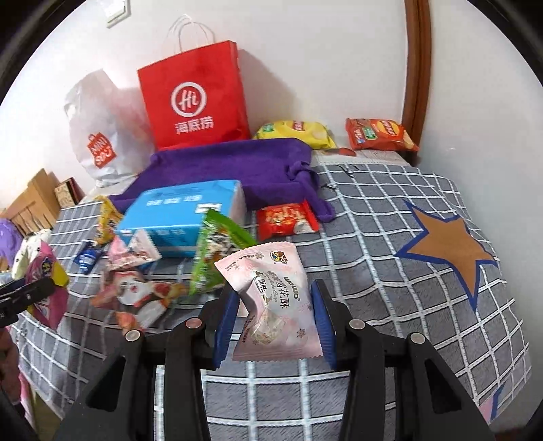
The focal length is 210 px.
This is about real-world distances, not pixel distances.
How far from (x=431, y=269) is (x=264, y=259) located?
20.1 centimetres

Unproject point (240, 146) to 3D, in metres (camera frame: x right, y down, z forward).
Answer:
(-0.079, -0.183, 0.426)

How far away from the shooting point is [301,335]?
3.74 inches

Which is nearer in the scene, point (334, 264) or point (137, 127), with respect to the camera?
point (334, 264)

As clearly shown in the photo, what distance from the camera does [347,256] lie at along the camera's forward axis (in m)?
0.221

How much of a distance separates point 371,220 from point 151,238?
0.911ft

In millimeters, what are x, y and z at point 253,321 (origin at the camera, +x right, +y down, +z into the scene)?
(-11, 44, 94)

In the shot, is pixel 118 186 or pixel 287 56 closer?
pixel 287 56

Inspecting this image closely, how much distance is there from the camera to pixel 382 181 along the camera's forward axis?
33.3 centimetres

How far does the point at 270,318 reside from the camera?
92 millimetres

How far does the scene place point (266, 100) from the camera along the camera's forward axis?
0.469m

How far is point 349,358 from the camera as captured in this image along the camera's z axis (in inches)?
2.45

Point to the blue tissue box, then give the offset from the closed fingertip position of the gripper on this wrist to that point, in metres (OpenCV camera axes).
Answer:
[183, 217], offset (-0.100, -0.051, 0.078)

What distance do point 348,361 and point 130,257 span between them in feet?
0.786

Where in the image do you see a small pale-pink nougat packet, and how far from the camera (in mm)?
(275,305), 95 mm

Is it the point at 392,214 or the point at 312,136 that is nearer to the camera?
the point at 392,214

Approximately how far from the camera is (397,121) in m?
0.494

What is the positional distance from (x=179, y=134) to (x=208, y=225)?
37.2 centimetres

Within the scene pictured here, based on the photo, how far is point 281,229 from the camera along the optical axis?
24.6cm
